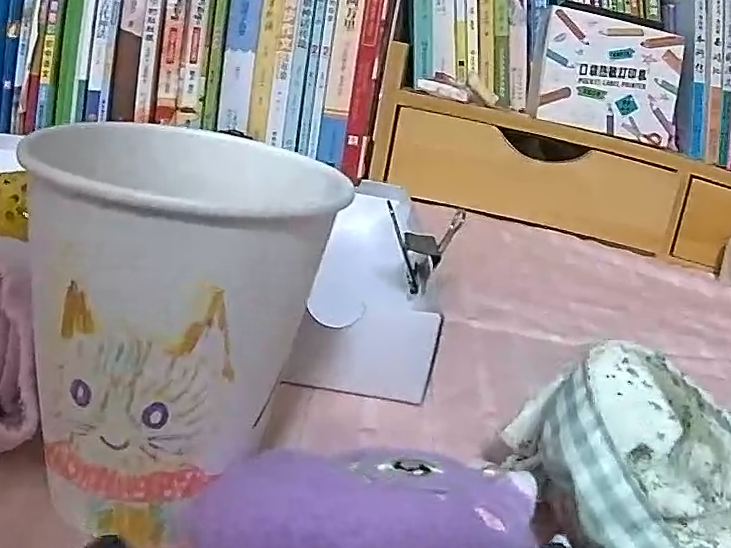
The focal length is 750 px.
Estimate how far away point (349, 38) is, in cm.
57.8
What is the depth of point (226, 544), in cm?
15.3
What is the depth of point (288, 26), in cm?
58.6
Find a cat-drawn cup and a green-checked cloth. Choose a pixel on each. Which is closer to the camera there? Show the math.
Cat-drawn cup: pixel (179, 248), depth ≈ 13.6 cm
Green-checked cloth: pixel (679, 488), depth ≈ 16.1 cm
Compare the depths: 13.6 < 16.1
Closer to the camera: cat-drawn cup
